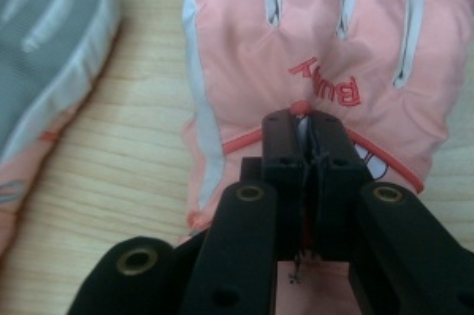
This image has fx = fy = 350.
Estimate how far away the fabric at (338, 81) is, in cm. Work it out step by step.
Physical size ≈ 9.6 cm
Opposite edges: (190, 83), (461, 80)
Size in pixels = √((461 - 190)² + (83 - 80)²) = 271 px
Distance from the camera = focal length × physical size / size in pixels = 350 × 9.6 / 271 = 12.4 cm
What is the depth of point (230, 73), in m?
0.120
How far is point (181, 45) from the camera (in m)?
0.186
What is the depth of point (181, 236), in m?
0.147
